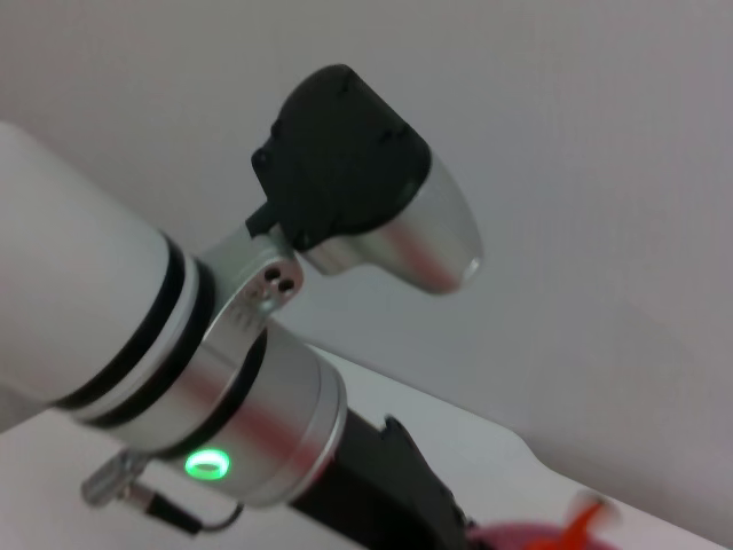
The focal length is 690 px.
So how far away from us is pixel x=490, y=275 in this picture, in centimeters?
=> 53.9
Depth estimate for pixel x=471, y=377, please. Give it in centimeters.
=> 61.0
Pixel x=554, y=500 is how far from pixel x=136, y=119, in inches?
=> 23.4
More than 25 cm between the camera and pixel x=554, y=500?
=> Yes
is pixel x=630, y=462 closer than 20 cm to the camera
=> No
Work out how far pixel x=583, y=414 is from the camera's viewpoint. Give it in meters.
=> 0.552
